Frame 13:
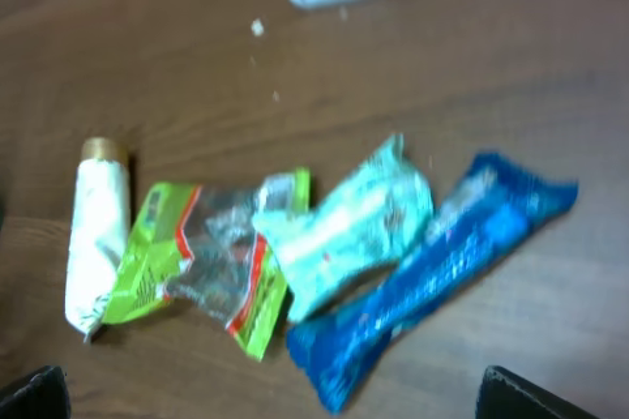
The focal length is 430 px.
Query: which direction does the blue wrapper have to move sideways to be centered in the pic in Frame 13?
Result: left
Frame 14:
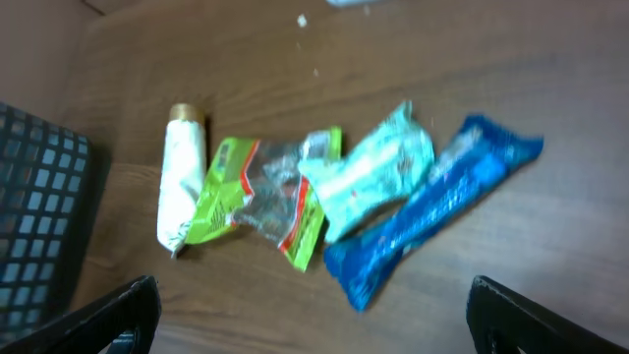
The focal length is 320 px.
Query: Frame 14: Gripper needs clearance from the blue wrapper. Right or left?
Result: left
